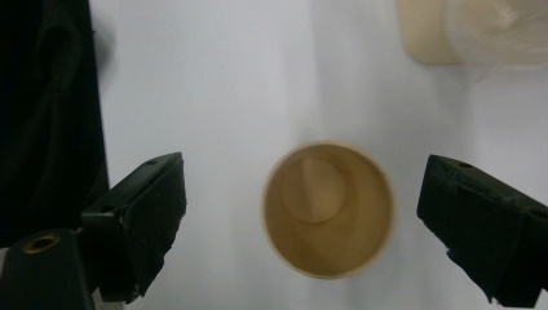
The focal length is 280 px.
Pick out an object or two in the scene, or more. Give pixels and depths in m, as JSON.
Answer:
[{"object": "tub", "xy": [472, 30], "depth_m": 0.143}, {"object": "small tan paper cup", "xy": [327, 208], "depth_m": 0.228}]

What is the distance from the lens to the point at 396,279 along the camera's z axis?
22.9 centimetres

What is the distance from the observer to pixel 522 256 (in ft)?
0.199

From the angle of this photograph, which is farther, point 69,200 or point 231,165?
point 69,200

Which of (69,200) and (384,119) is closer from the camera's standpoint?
(384,119)

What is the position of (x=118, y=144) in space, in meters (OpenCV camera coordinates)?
(-0.133, -0.009, 0.239)

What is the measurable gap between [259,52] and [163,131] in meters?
0.104

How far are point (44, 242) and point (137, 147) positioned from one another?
19.7 cm

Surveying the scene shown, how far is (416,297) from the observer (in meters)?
0.229

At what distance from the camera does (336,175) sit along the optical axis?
227mm

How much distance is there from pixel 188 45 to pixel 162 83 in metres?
0.038

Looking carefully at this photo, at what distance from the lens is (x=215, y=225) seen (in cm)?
23.7

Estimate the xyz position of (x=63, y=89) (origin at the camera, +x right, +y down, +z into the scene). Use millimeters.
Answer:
(-166, -51, 221)

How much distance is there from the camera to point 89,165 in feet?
0.852

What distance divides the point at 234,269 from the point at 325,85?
17.1 cm

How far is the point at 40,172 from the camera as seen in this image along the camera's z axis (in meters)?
0.239

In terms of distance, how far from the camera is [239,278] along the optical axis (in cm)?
23.6

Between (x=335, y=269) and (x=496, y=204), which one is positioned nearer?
(x=496, y=204)
